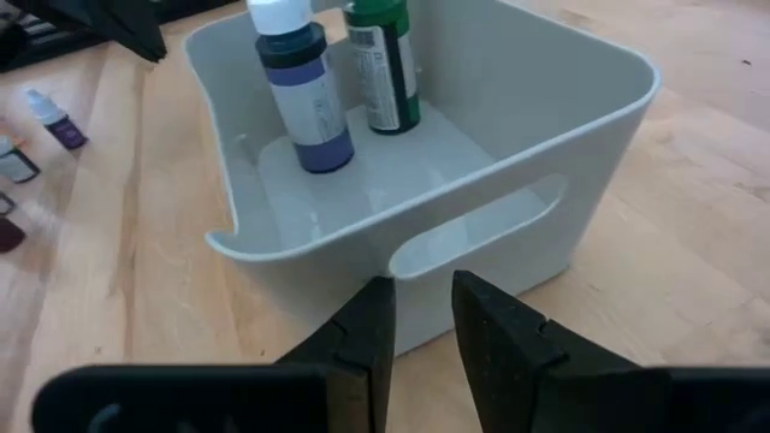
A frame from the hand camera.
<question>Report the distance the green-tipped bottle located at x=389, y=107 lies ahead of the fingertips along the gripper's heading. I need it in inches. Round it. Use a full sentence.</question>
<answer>For the fingertips to be even with the green-tipped bottle located at x=389, y=107, the arm must advance 6 inches.</answer>
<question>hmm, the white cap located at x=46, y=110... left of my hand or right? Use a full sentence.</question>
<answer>Relative to my fingers, the white cap located at x=46, y=110 is on my left.</answer>
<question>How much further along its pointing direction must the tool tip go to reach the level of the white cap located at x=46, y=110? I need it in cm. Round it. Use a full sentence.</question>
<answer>The approach depth from the fingertips to the white cap located at x=46, y=110 is about 21 centimetres.</answer>
